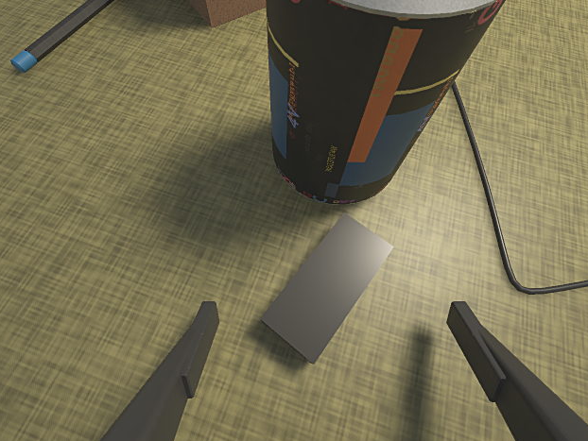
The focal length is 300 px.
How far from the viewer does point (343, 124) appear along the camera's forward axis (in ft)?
0.35

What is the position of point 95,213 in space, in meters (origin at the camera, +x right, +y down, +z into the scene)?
(-0.105, -0.004, 0.162)

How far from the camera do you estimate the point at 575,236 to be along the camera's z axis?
167mm

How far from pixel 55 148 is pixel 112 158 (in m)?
0.03

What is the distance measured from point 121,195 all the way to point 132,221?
0.02m

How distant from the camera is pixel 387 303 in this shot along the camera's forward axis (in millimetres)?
149

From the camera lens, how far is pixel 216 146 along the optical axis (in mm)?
182

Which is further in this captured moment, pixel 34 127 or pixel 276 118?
pixel 34 127

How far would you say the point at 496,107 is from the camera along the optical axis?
20.3 cm

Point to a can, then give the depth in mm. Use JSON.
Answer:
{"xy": [362, 80], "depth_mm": 90}

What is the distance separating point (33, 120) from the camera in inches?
7.27

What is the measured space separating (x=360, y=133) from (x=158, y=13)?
8.30 inches

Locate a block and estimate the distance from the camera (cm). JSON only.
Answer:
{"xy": [326, 287], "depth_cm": 13.6}

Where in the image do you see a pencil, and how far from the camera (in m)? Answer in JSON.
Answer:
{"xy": [62, 31], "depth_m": 0.207}

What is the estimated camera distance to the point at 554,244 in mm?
165

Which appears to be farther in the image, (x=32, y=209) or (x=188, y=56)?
(x=188, y=56)

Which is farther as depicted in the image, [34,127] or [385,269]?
[34,127]

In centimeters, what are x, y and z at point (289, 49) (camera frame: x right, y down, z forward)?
(-0.1, -5.4, 9.5)

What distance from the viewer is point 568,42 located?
0.763 feet

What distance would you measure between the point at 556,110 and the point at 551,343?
0.510 ft
